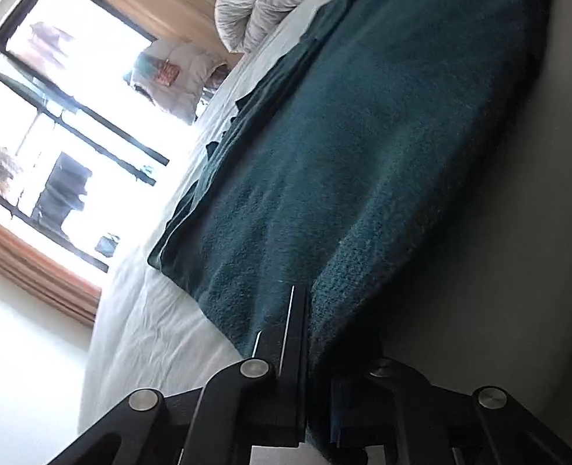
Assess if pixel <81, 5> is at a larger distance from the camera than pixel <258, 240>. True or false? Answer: true
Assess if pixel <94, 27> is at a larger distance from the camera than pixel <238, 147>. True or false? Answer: true
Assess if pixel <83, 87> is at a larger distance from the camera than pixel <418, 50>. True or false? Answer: true
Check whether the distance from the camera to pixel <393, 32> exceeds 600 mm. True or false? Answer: false
